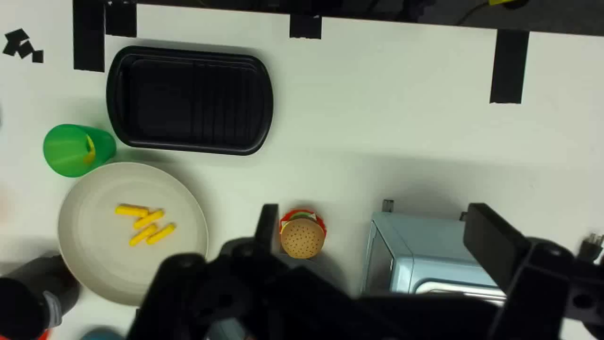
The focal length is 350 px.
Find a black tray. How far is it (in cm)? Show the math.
Pixel: (189, 98)
Endpoints: (106, 94), (272, 107)
Size in the image = √((272 − 106)² + (107 − 94)²) = 167 px
True size ≈ 25.6 cm
Depth = focal length × true size ÷ size in the image = 350 × 25.6 ÷ 167 = 53.7 cm
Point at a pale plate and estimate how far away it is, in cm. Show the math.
Pixel: (114, 267)
Endpoints: (70, 270), (184, 186)
Size in the image = √((184 − 70)² + (270 − 186)²) = 142 px
True size ≈ 22.9 cm
Depth = focal length × true size ÷ size in the image = 350 × 22.9 ÷ 142 = 56.4 cm
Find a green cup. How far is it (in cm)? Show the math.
Pixel: (78, 145)
Endpoints: (76, 176), (81, 125)
Size in the image = √((81 − 76)² + (176 − 125)²) = 51 px
True size ≈ 7.8 cm
Depth = focal length × true size ÷ size in the image = 350 × 7.8 ÷ 51 = 53.5 cm
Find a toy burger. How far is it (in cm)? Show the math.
Pixel: (303, 232)
Endpoints: (303, 209), (303, 258)
Size in the image = 258 − 209 = 49 px
True size ≈ 7.9 cm
Depth = focal length × true size ÷ size in the image = 350 × 7.9 ÷ 49 = 56.4 cm
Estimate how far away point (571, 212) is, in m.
0.579
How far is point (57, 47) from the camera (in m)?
0.555
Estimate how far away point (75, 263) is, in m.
0.572
